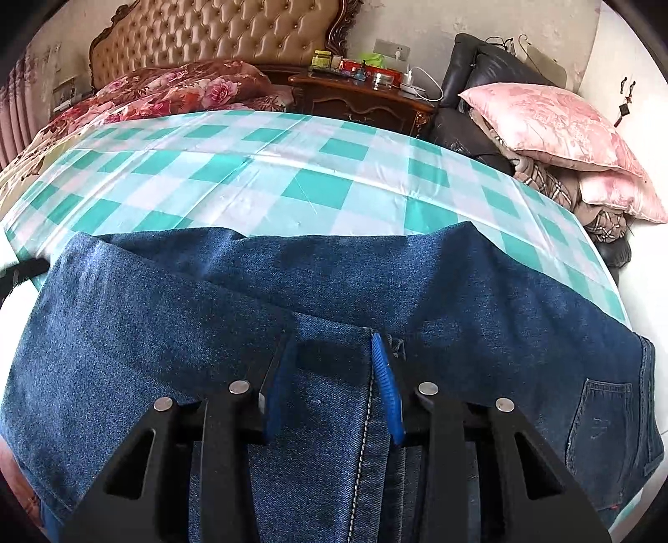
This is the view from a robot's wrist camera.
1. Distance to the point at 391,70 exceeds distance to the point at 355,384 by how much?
29.4 inches
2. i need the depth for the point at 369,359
4.6 inches
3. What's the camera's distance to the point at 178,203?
7.9 inches
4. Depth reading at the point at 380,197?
9.4 inches
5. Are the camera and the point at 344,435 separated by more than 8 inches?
Nope
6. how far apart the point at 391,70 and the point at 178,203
45.3 inches
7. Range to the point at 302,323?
4.9 inches
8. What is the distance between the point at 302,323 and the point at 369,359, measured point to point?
1.5 inches
